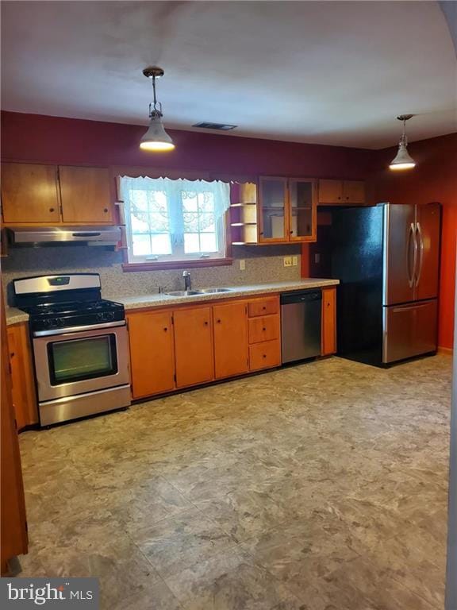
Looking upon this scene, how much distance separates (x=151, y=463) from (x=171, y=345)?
129cm

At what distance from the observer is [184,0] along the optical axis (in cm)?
189

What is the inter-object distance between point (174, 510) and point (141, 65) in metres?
2.51

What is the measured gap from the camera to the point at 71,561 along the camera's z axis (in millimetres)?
1975

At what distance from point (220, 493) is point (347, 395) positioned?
1.82m

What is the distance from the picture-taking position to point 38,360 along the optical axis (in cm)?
331

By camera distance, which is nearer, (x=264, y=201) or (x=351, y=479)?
(x=351, y=479)

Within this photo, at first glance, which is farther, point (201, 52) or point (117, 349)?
point (117, 349)

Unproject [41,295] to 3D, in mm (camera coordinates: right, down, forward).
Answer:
(-1571, -83, 3707)

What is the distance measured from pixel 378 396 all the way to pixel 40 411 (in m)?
2.81

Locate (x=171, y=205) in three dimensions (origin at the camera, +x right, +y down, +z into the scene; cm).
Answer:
(-56, -99, 439)

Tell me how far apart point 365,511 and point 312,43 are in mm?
2479

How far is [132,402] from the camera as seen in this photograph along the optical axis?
3881mm

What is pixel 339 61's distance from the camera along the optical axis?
8.59 feet

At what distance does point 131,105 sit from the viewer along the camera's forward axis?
11.0 feet

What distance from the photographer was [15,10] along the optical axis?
6.32 ft

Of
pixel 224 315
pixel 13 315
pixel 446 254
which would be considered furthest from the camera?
pixel 446 254

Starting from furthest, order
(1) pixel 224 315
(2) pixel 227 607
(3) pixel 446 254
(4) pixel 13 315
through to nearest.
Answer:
(3) pixel 446 254 > (1) pixel 224 315 > (4) pixel 13 315 > (2) pixel 227 607

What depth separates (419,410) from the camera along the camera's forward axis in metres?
3.58

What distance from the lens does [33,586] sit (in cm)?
178

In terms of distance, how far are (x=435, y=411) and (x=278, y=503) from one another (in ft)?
6.02

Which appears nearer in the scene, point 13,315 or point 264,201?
point 13,315

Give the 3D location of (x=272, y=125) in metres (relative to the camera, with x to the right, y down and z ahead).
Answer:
(0.42, -1.69, 4.17)
